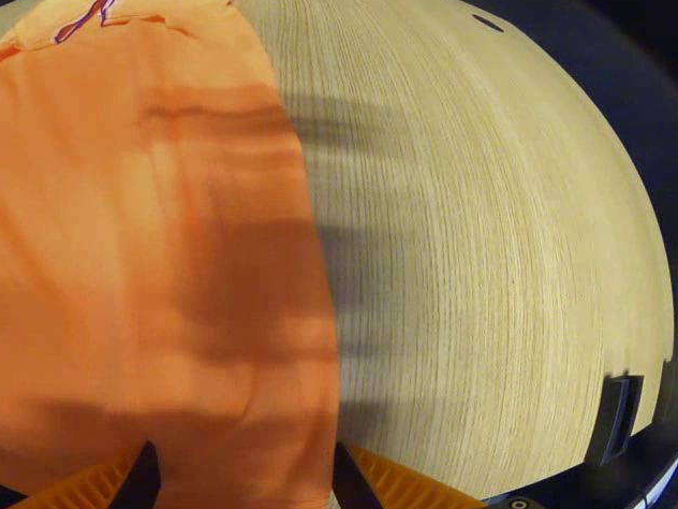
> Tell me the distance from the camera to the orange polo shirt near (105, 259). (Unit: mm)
around 128 millimeters
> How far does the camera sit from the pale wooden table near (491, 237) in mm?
around 186 millimeters
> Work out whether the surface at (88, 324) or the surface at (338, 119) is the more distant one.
the surface at (338, 119)
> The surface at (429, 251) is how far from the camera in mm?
around 170 millimeters
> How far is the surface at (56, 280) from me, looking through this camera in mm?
around 118 millimeters
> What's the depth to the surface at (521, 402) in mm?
around 165 millimeters
